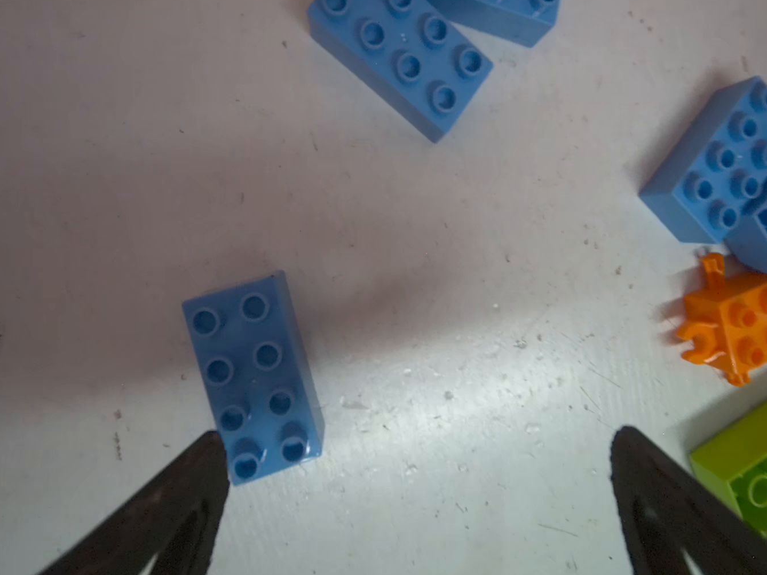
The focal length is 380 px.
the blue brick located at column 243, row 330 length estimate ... 2.5 inches
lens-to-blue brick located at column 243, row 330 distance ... 5.2 inches
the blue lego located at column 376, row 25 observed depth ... 5.3 inches
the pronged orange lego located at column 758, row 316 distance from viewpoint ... 6.4 inches
